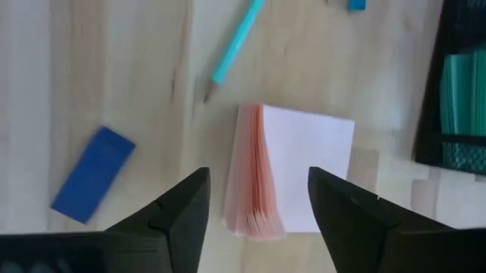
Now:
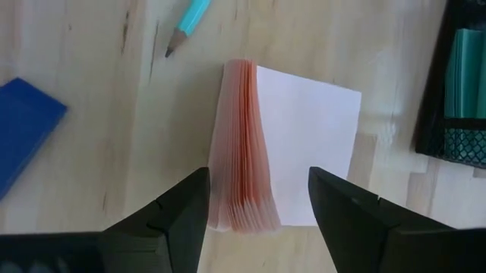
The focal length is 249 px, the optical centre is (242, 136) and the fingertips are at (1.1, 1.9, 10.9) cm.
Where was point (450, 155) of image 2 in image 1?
[449, 165]
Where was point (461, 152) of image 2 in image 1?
[457, 162]
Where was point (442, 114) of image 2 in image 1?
[439, 131]
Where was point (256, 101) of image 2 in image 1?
[263, 136]
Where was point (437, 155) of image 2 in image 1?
[436, 164]
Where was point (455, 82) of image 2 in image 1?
[448, 102]
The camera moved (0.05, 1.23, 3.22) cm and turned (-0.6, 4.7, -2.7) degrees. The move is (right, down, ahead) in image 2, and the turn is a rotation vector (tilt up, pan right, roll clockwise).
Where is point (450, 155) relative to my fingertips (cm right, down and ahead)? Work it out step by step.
Same point in image 1: (449, 165)
Lens distortion: small
Without the rotation = (449, 165) rotated by (0.6, -4.7, 2.7) degrees = (415, 169)
Disparity in x = 415 - 450 = -35 px
Pixels from centre = 415 - 242 = 173 px
Depth = (focal length * move right - pixels from centre * move ahead) / disparity = (249 * 0.05 - 173 * 3.22) / (-35) = (12.45 - 557.06) / (-35) = -544.61 / (-35) = 15.6 cm
Right of the camera ≈ 13.3 cm
Down from the camera ≈ 1.2 cm
Offset = (right, down, depth) - fingertips = (13.3, 1.2, 15.6) - (1.1, 1.9, 10.9) = (12.2, -0.7, 4.7) cm
Between the fingers? no
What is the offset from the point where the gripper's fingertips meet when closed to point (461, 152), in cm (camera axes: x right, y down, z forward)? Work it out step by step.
Same point in image 1: (457, 162)
Lens distortion: small
Without the rotation = (457, 162) rotated by (0.6, -4.7, 2.7) degrees = (422, 167)
Disparity in x = 422 - 461 = -39 px
Pixels from centre = 422 - 242 = 180 px
Depth = (focal length * move right - pixels from centre * move ahead) / disparity = (249 * 0.05 - 180 * 3.22) / (-39) = (12.45 - 579.6) / (-39) = -567.15 / (-39) = 14.5 cm
Right of the camera ≈ 12.9 cm
Down from the camera ≈ 0.9 cm
Offset = (right, down, depth) - fingertips = (12.9, 0.9, 14.5) - (1.1, 1.9, 10.9) = (11.8, -1.0, 3.6) cm
Between the fingers? no
